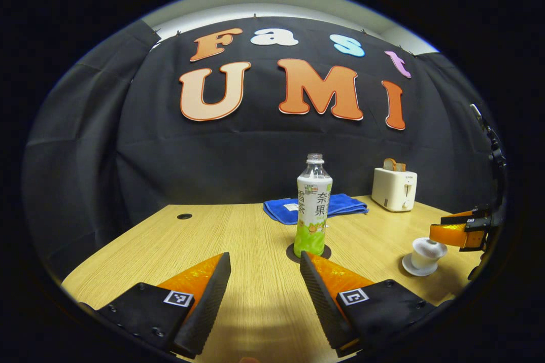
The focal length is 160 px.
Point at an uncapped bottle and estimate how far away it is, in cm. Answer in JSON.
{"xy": [314, 206], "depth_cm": 25.4}
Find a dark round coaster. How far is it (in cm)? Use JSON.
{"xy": [291, 253], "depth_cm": 30.7}
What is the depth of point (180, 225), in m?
0.433
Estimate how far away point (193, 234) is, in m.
0.384
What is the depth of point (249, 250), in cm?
32.5
